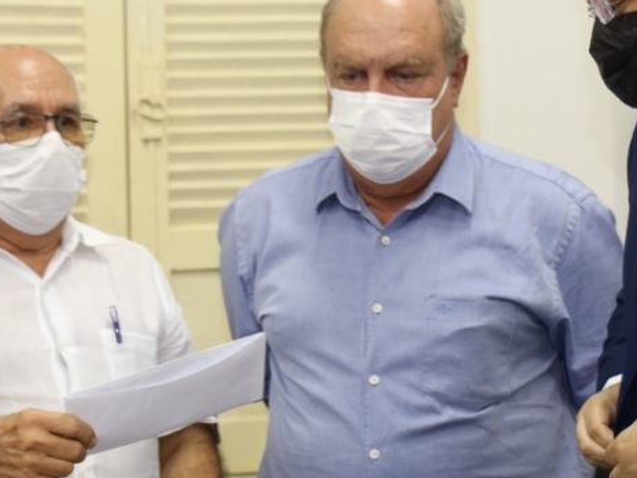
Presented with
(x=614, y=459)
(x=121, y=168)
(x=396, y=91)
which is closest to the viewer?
(x=614, y=459)

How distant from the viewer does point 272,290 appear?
2.62 metres

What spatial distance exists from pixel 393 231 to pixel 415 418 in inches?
12.5

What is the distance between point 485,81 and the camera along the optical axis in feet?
13.0

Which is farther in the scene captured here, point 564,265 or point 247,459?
point 247,459

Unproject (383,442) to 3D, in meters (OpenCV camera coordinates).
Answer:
(0.10, 0.32, 2.48)

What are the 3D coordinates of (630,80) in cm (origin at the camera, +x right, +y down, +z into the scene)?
(38, -19, 190)

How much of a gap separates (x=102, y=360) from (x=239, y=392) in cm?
49

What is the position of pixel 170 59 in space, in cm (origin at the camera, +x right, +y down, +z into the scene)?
(-36, -43, 383)

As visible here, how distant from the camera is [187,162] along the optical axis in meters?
3.84

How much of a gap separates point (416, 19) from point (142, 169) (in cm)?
137

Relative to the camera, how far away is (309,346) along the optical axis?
8.43ft

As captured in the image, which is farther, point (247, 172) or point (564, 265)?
point (247, 172)

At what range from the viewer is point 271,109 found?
389 cm

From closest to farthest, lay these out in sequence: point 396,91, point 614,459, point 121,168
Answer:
point 614,459 → point 396,91 → point 121,168

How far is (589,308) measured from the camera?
2.55 metres

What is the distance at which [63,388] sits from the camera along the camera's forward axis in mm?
2583

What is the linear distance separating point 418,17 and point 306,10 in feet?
4.48

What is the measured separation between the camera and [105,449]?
2.17 meters

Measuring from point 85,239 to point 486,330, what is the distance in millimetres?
732

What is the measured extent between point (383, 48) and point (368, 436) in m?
0.62

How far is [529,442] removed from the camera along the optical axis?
2499mm

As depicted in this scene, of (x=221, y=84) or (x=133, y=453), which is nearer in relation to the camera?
(x=133, y=453)
